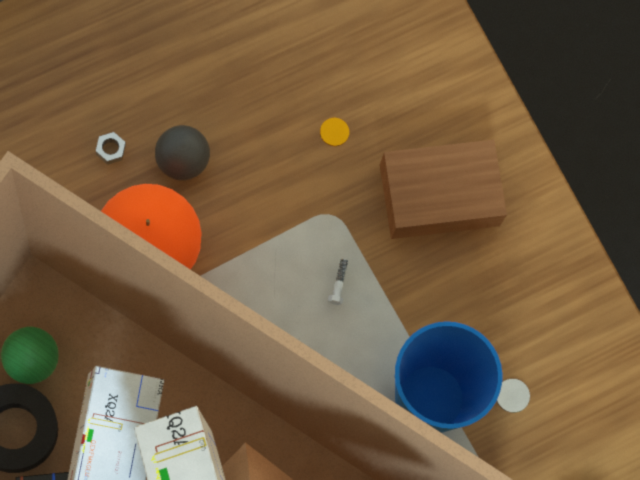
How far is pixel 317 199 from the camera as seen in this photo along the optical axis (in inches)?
58.57

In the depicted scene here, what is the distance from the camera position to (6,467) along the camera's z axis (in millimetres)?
1398

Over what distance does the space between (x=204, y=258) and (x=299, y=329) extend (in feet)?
0.281

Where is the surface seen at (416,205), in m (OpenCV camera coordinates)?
(0.069, -0.025, 1.460)

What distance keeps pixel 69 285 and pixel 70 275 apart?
0.017 metres

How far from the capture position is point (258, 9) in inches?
59.90

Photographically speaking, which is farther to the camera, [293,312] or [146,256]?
[293,312]

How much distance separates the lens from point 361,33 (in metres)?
1.523

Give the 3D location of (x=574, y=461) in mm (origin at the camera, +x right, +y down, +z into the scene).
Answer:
(181, 158, 1454)

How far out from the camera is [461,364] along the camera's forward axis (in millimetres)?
1431

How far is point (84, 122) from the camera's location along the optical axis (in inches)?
58.60

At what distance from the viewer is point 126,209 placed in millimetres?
1407

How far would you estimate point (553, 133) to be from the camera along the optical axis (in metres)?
2.241

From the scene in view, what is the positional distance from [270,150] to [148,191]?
118 millimetres

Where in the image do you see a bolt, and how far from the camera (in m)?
(338,284), 1.464 m

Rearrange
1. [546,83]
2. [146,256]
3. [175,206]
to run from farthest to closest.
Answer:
[546,83]
[175,206]
[146,256]

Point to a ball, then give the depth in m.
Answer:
(29, 355), 1.398 m

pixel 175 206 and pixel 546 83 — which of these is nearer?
pixel 175 206

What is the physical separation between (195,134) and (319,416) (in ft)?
0.770
